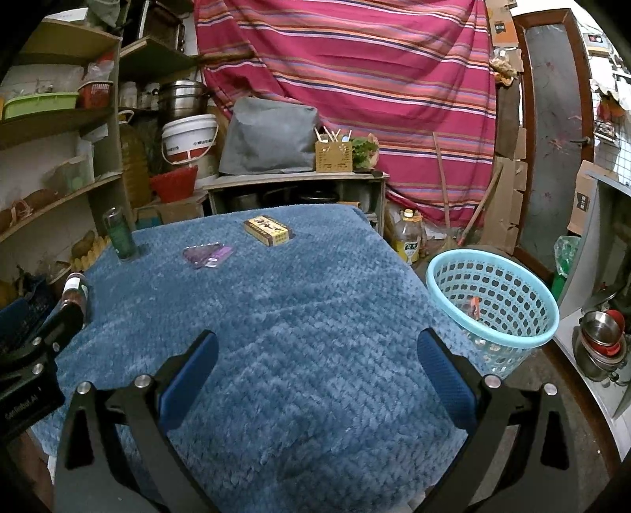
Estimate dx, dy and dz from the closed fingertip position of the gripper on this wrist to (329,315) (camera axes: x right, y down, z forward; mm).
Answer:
(15, 31, 154)

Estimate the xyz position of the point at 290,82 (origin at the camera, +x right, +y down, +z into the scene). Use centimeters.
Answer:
(-13.8, -94.3, 104.2)

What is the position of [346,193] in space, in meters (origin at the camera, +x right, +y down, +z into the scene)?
(0.138, -0.301, 1.093)

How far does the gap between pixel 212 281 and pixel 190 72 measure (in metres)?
1.380

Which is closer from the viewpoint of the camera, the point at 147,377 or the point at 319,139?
the point at 147,377

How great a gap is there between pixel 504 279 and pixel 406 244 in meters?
0.872

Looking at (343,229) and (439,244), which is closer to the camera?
(343,229)

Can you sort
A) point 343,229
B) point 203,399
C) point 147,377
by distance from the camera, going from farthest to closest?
point 343,229
point 203,399
point 147,377

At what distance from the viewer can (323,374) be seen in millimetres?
208

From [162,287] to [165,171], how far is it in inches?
38.53

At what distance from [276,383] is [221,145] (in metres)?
1.238

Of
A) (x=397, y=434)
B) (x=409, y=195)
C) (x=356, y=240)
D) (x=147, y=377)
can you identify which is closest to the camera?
(x=147, y=377)

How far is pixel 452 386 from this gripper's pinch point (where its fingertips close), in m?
0.077

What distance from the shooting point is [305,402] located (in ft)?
0.595

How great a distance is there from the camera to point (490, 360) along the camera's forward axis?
9.75 inches

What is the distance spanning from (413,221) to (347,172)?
1.554 ft

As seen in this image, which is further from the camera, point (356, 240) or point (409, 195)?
point (409, 195)

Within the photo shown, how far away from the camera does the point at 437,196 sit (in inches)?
54.81

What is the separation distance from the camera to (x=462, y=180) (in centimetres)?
134.9

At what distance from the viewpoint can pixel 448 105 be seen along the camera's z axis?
1138mm

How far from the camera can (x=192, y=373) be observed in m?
0.077

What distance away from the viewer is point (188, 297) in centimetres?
32.7

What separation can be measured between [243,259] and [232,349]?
0.218 meters

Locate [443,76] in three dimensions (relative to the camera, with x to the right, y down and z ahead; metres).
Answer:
(0.780, -1.115, 1.016)

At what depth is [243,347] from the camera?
241 mm

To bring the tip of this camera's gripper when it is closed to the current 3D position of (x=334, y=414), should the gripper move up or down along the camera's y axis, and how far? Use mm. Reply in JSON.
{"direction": "down", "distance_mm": 91}

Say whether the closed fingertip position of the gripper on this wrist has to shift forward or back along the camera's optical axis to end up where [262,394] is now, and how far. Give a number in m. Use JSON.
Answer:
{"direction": "forward", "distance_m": 0.060}
